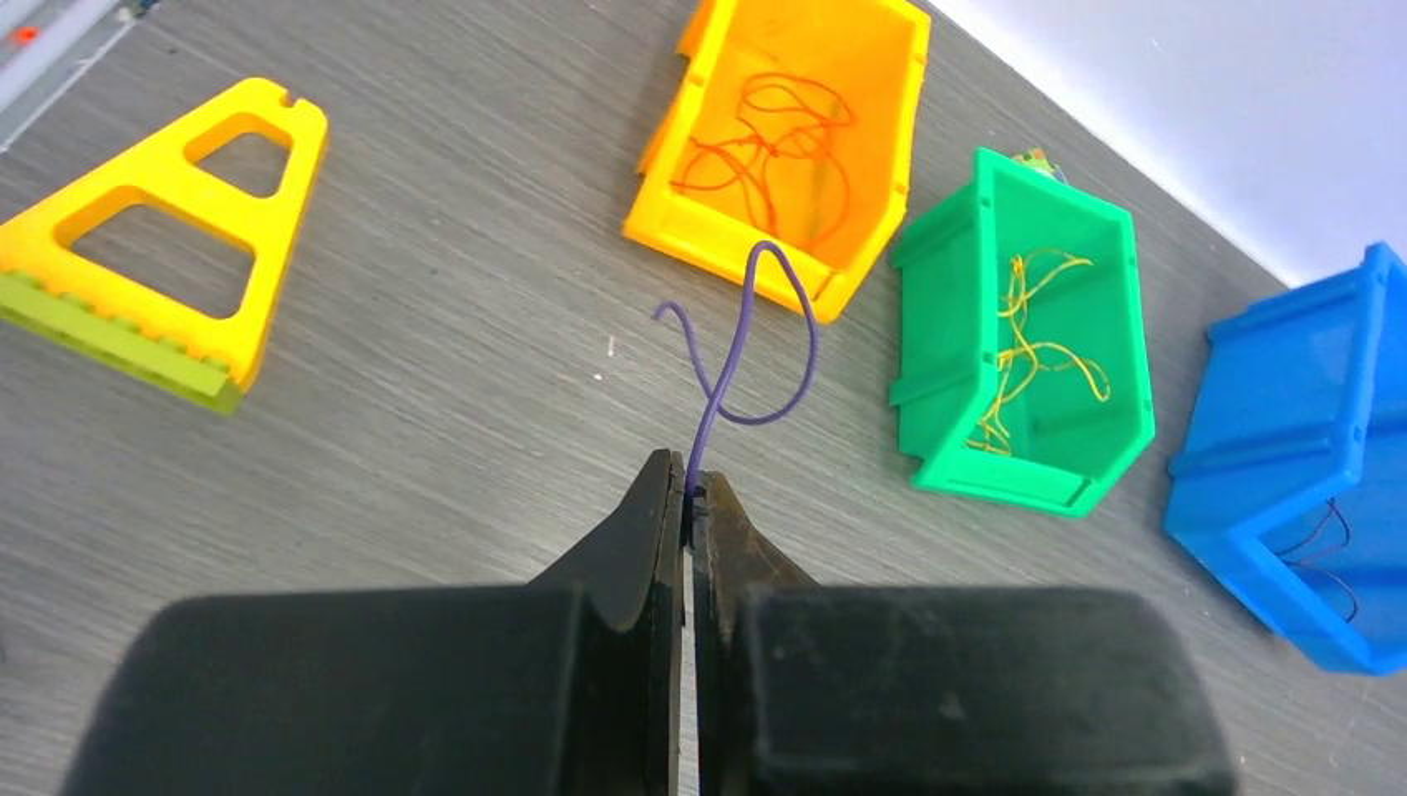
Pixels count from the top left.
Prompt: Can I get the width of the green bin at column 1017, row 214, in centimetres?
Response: about 13.2 cm

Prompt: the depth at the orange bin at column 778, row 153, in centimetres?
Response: about 42.3 cm

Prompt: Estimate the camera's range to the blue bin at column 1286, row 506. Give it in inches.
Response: about 16.1 in

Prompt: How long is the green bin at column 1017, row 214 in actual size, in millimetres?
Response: about 187 mm

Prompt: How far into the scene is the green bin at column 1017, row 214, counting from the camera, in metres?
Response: about 0.426 m

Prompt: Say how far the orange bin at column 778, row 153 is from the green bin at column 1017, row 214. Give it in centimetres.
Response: about 14.7 cm

